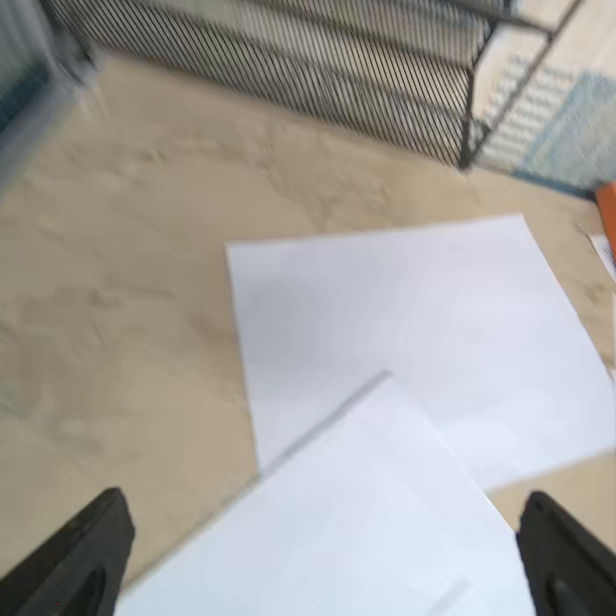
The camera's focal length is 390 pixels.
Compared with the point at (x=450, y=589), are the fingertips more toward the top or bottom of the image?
top
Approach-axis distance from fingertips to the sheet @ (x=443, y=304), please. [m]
0.231 meters
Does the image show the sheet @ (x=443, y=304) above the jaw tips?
yes
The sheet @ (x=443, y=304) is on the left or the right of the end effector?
right
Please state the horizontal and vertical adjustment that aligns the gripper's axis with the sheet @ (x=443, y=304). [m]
right by 0.096 meters, down by 0.071 meters
